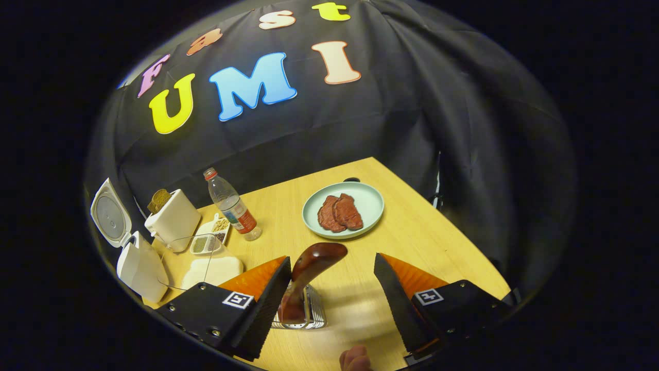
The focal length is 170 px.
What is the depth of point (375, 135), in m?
0.701
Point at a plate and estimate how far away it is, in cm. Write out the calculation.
Position in the image: (369, 201)
Edge pixels: (303, 220), (384, 200)
Size in pixels = √((384 − 303)² + (220 − 200)²) = 83 px
Actual size ≈ 20.2 cm
Distance = focal length × actual size / size in pixels = 170 × 20.2 / 83 = 41.4 cm
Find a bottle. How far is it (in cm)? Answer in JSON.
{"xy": [225, 197], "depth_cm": 32.2}
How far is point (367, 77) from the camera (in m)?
0.569
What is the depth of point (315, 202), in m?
0.458
